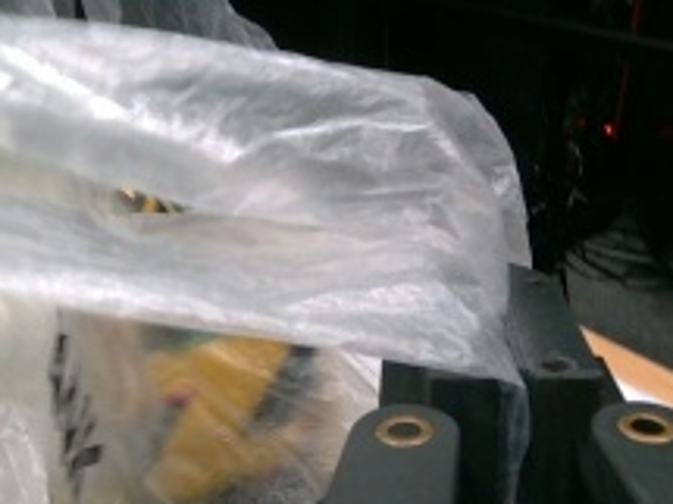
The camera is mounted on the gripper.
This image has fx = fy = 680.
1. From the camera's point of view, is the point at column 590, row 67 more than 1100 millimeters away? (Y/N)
Y
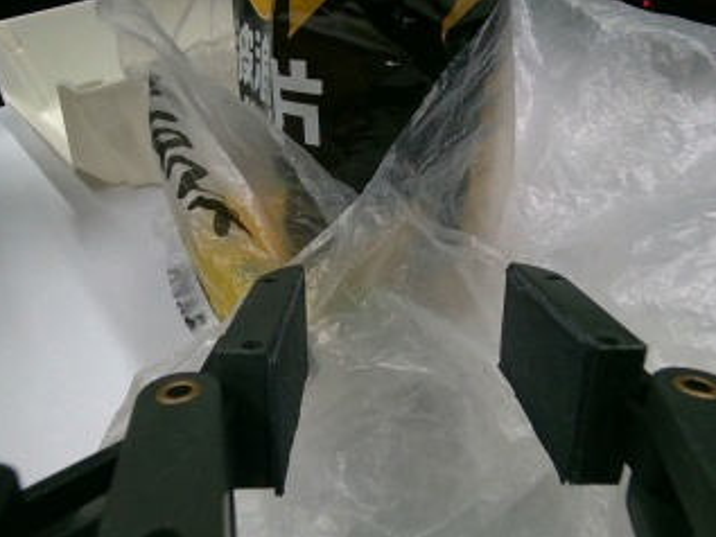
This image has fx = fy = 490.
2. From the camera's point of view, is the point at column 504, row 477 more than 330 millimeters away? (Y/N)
N
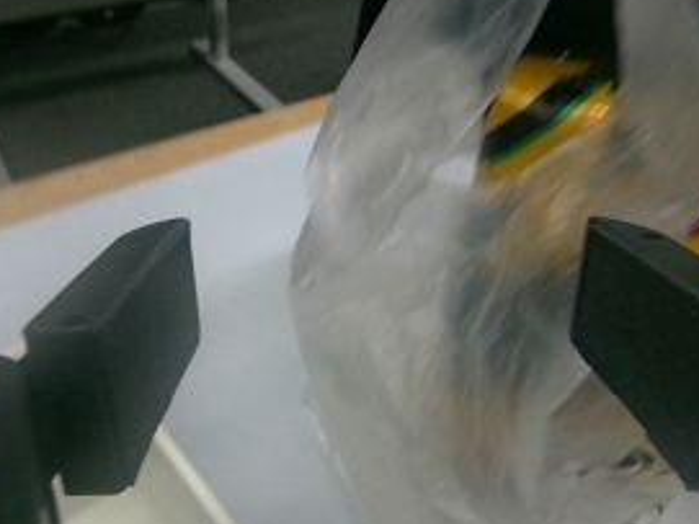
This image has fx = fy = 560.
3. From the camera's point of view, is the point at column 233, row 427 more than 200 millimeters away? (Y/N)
Y
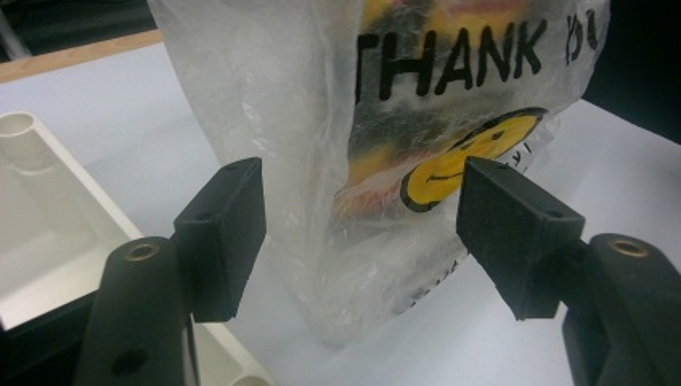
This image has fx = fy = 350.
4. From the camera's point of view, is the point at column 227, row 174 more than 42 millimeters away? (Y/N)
Y
